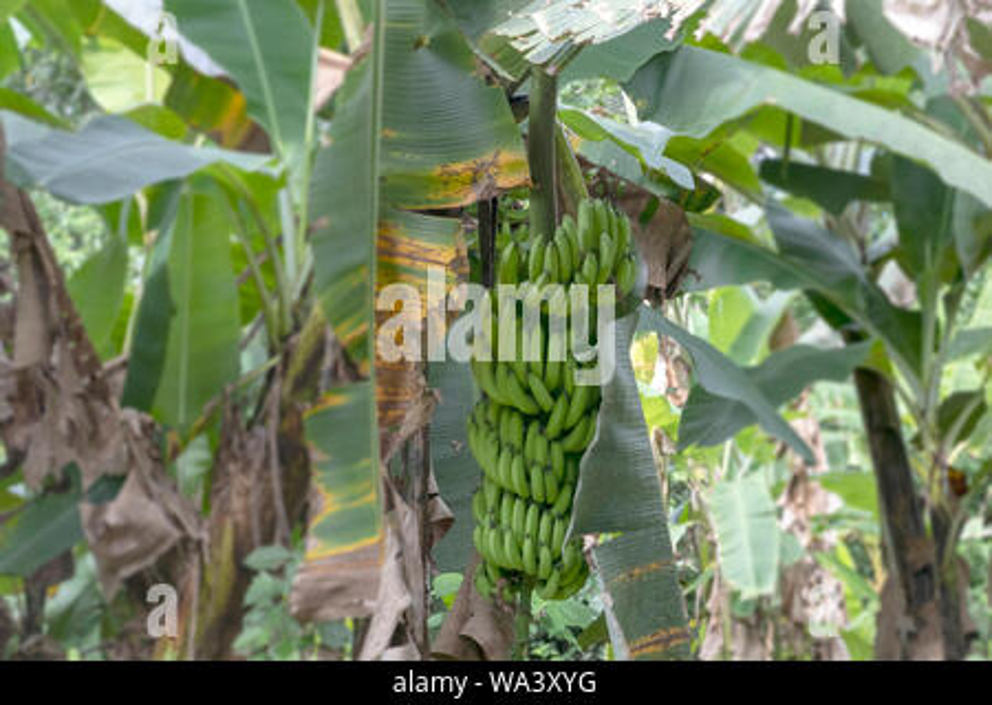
From the lens, the banana bunch located at 538,413 is about 321 centimeters away.
The Euclidean distance from the banana bunch located at 538,413 to the green leaf located at 635,516 measures 32 centimeters.
A ruler laid along the banana bunch located at 538,413 would read about 87 centimeters.
